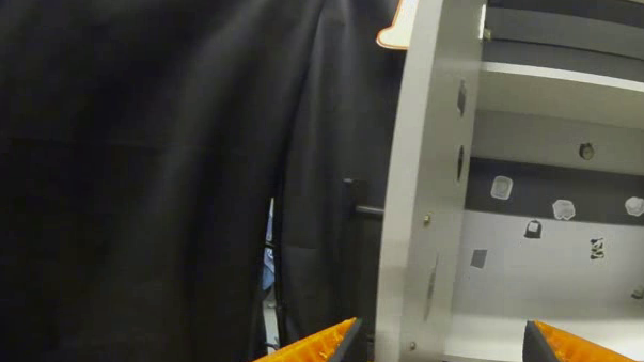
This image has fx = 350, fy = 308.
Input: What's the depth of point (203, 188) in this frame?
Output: Its depth is about 695 mm.
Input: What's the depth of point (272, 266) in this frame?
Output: Its depth is about 934 mm.
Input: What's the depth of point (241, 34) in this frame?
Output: Its depth is about 688 mm.
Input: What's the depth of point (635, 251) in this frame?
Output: Its depth is about 450 mm.
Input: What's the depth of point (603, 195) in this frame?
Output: Its depth is about 494 mm.
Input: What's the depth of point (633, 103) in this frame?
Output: Its depth is about 336 mm.
